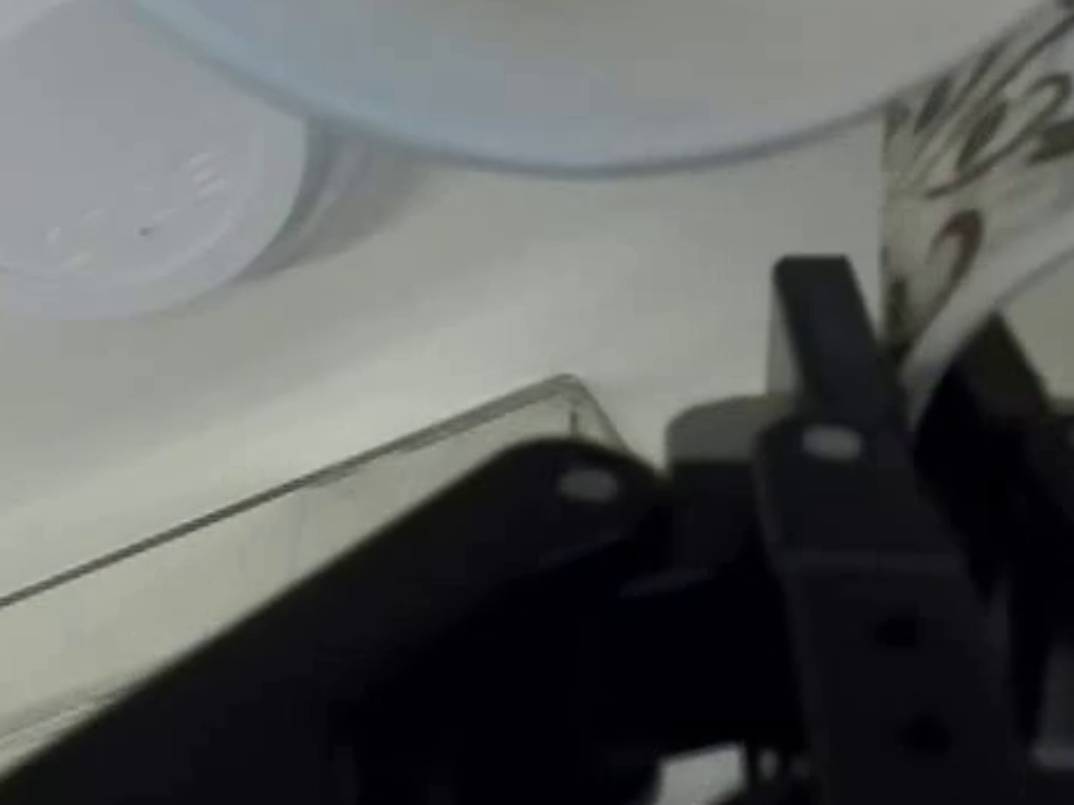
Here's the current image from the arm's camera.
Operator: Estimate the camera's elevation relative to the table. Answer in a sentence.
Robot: The camera is 215 mm above the table.
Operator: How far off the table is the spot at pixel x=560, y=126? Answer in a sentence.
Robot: The spot at pixel x=560, y=126 is 113 mm above the table.
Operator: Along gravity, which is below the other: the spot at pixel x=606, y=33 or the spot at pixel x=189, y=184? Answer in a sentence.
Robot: The one that's lower is the spot at pixel x=189, y=184.
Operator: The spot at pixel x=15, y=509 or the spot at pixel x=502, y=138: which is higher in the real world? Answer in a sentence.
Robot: The one that's higher is the spot at pixel x=502, y=138.
